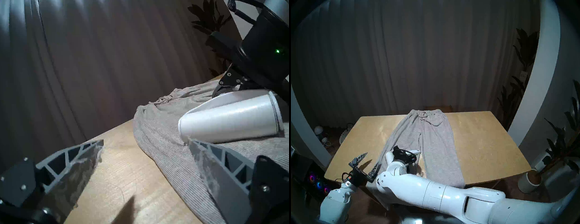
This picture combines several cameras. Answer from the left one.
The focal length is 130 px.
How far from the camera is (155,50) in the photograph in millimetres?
1302

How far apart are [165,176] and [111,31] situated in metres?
1.378

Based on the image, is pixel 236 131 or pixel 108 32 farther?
pixel 108 32

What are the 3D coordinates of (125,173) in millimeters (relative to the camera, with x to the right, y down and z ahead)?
(-27, 87, 179)

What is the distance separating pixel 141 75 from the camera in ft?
4.153

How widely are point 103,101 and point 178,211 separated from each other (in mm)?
1140

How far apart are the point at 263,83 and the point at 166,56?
1341 millimetres

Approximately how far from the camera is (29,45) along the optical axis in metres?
0.903

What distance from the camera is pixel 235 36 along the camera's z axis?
118.1 cm

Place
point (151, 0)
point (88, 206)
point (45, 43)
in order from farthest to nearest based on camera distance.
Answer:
point (151, 0) > point (45, 43) > point (88, 206)

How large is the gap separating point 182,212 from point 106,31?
55.98 inches

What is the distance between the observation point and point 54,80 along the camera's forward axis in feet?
3.253

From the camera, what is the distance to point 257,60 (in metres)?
0.120

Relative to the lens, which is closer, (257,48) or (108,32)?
(257,48)

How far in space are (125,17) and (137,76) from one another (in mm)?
634

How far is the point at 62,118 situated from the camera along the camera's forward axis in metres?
1.013

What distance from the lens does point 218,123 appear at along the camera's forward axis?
0.494 ft

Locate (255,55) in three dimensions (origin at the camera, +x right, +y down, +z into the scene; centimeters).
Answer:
(12.4, -6.2, 11.9)

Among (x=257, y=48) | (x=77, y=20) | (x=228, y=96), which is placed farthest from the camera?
(x=77, y=20)

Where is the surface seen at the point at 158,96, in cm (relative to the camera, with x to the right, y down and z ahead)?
(14.9, -15.5, 132.0)

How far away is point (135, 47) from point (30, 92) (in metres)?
1.019

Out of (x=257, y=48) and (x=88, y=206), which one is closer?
(x=257, y=48)

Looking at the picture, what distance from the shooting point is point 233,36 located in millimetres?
1191
